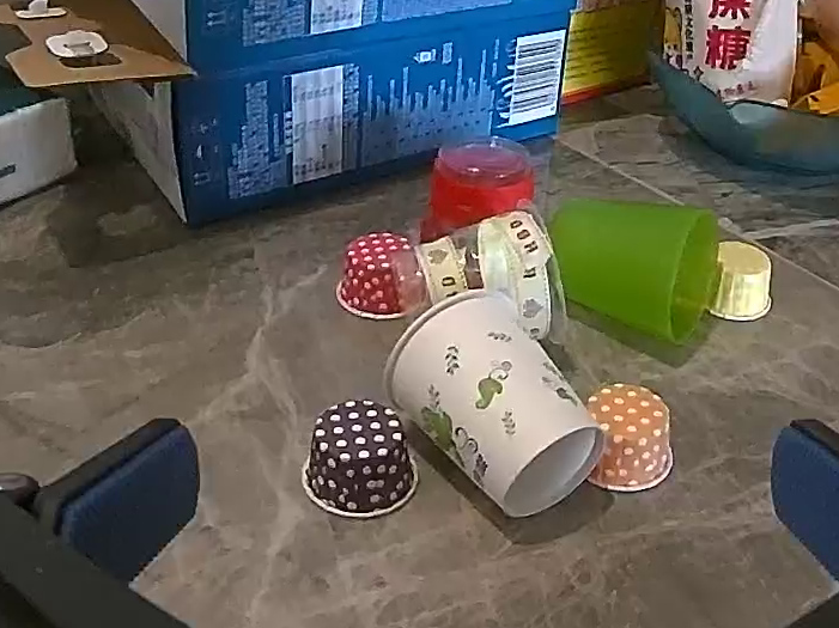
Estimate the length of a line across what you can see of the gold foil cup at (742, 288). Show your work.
True size ≈ 4.7 cm
Endpoints: (737, 321), (750, 243)
Size in the image = sqrt((750 - 737)^2 + (321 - 243)^2) = 79 px
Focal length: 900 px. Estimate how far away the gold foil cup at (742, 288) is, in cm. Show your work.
Distance = focal length * true size / size in the image = 900 * 4.7 / 79 = 53.5 cm
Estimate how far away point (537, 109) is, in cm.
68.6
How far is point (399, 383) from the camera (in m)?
0.377
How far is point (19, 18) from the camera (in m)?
0.555
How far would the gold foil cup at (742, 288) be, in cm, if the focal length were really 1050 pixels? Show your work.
Distance = focal length * true size / size in the image = 1050 * 4.7 / 79 = 62.5 cm
